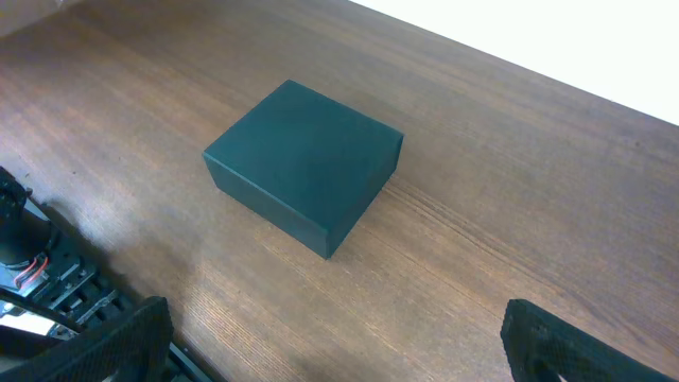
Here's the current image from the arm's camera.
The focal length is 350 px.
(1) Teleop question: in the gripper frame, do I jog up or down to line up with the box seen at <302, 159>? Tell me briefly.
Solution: Move down.
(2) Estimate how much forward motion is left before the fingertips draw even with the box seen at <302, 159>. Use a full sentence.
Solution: Ignoring sideways offset, the box seen at <302, 159> is ahead of the fingertips along the approach axis by 34.9cm.
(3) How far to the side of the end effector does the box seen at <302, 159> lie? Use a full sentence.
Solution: The sideways correction needed to align the end effector with the box seen at <302, 159> is 4.6cm to the left.
